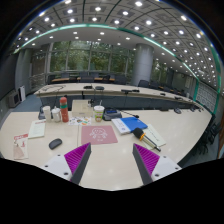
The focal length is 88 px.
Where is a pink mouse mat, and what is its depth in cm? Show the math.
Pixel: (99, 133)
Edge pixels: (81, 135), (114, 135)
Size in pixels = 114 − 81 = 33 px
True size ≈ 25.3 cm
Depth = focal length × true size ÷ size in pixels = 88 × 25.3 ÷ 33 = 67.5 cm
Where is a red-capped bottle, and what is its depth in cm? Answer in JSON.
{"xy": [64, 109], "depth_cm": 66.5}
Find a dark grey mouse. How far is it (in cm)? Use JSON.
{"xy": [55, 143], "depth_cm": 45.9}
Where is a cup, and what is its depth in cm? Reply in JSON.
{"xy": [99, 113], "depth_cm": 75.1}
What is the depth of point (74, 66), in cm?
440.4
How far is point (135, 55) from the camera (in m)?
3.842
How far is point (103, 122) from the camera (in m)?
0.804
